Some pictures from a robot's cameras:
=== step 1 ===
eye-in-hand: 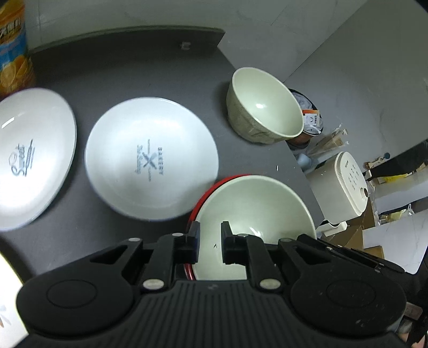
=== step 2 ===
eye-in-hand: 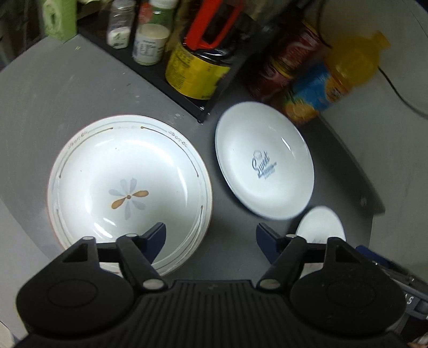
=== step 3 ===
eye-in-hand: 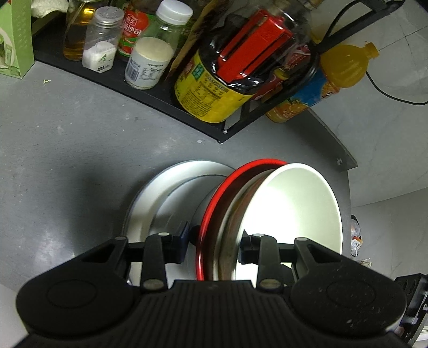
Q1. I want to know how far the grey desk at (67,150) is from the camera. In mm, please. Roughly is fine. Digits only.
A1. 187

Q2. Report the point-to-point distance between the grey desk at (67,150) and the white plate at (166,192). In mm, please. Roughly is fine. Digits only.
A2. 132

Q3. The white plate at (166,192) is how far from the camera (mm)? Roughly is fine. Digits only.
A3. 208

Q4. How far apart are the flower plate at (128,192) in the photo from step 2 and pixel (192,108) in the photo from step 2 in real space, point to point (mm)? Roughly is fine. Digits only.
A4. 154

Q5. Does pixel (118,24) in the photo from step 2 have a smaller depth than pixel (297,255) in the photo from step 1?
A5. no

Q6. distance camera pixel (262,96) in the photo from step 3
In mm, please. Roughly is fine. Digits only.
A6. 380

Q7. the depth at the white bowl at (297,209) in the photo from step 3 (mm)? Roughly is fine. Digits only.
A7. 209

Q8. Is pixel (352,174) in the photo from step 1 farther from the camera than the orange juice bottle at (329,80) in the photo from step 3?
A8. yes

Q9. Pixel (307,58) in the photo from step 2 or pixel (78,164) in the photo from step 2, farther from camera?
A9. pixel (307,58) in the photo from step 2

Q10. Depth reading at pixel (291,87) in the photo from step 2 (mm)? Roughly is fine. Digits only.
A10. 313

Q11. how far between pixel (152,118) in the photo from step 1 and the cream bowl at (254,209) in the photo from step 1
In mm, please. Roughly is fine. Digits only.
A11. 184

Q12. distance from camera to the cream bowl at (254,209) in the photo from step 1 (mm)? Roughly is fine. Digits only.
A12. 238

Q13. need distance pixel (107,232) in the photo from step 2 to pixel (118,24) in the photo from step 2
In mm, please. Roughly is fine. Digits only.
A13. 318

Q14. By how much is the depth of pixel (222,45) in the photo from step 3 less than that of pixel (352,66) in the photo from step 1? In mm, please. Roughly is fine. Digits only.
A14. 376

